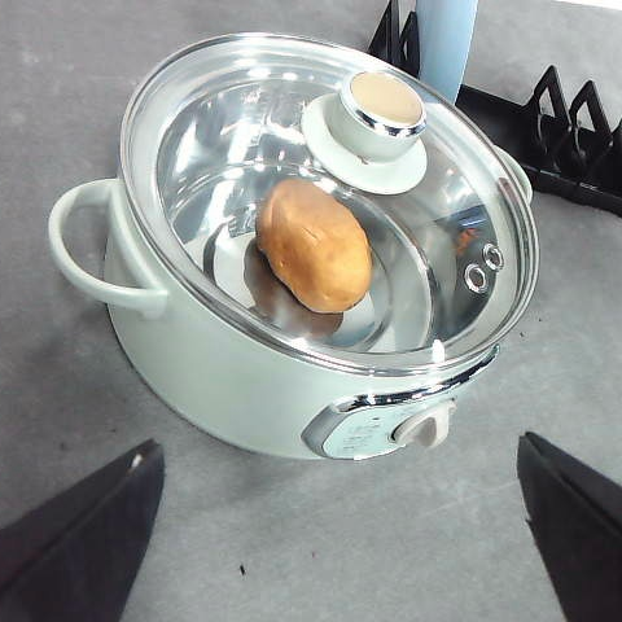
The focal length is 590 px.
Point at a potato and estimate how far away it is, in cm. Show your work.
Pixel: (314, 245)
Edge pixels: (268, 195), (361, 296)
Size in the image = √((361 − 268)² + (296 − 195)²) = 137 px
True size ≈ 8.6 cm
Distance = focal length × true size / size in the image = 590 × 8.6 / 137 = 37.0 cm
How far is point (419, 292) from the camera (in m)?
0.433
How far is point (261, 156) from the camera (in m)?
0.414
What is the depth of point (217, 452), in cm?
36.8
